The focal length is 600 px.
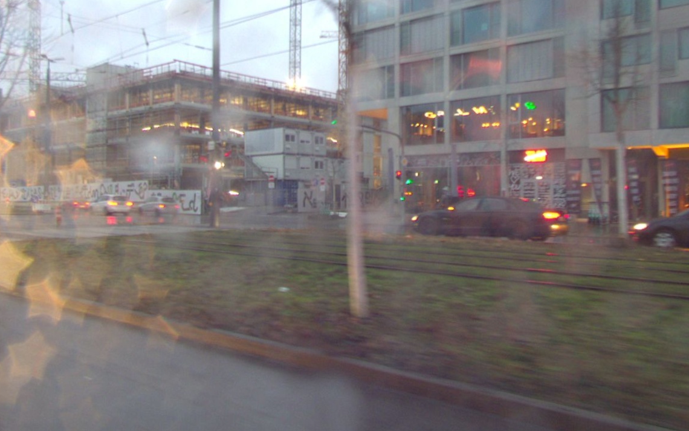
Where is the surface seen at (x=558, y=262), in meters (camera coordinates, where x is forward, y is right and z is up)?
(12.26, 4.19, -0.88)

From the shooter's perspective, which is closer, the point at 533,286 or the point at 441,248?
the point at 533,286

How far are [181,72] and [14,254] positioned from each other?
199ft

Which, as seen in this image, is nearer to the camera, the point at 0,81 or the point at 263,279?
the point at 263,279

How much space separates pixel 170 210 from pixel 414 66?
21391 millimetres

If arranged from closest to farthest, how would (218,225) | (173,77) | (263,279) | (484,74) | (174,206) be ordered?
(263,279) < (218,225) < (484,74) < (174,206) < (173,77)

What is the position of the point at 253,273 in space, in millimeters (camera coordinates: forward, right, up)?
(10661, -1627, -1001)

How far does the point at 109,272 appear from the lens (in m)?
10.7

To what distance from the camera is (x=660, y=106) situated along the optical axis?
111 ft

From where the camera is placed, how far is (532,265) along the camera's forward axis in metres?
11.5

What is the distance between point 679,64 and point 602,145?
5.52 metres

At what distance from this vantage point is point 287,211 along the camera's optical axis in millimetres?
53422

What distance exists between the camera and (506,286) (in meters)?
8.71

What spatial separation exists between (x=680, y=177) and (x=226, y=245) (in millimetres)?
20472

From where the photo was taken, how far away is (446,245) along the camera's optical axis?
54.3 feet

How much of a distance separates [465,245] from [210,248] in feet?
22.0

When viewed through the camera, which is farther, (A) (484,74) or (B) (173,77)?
(B) (173,77)

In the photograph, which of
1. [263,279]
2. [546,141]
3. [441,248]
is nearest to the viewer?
[263,279]

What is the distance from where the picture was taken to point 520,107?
40505 millimetres

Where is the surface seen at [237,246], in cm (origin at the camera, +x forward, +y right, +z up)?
(1608, -290, -80)

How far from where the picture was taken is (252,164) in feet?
221

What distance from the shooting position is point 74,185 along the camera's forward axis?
73.1m

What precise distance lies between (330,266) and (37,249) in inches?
336
